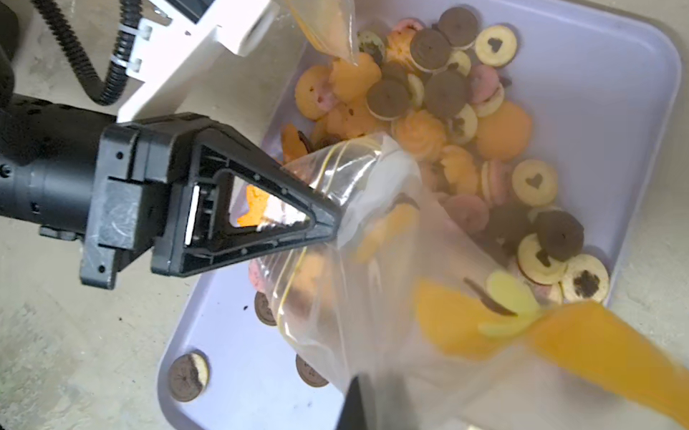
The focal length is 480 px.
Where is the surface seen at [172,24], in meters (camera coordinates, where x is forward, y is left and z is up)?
(0.218, 0.079, 0.083)

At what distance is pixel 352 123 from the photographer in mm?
336

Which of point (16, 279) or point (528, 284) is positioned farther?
point (16, 279)

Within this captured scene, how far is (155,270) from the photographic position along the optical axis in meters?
0.24

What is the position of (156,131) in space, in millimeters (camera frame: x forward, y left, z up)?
(201, 77, 34)

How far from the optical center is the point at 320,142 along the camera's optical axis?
1.209 ft

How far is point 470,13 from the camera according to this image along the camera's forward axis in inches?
13.65

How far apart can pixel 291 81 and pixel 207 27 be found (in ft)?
0.62

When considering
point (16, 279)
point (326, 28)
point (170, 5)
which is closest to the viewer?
point (170, 5)

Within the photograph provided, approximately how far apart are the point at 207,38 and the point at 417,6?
21.3 cm

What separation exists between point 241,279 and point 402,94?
0.18 metres

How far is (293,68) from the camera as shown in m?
0.41

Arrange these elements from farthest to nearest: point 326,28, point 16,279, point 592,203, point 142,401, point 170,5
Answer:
point 16,279 > point 142,401 > point 592,203 > point 326,28 > point 170,5

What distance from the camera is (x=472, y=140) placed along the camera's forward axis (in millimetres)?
339

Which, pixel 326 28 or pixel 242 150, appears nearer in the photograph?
pixel 242 150

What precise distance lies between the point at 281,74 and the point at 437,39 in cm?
14.0

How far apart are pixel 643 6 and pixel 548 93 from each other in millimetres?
92

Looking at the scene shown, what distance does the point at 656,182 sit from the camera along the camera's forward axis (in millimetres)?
310

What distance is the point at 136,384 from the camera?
41.8cm

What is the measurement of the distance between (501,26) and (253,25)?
0.675ft

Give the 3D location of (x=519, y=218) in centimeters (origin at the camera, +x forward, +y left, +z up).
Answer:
(31.6, -11.6, 0.0)

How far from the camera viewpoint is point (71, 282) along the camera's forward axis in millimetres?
450

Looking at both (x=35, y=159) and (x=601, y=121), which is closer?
(x=35, y=159)
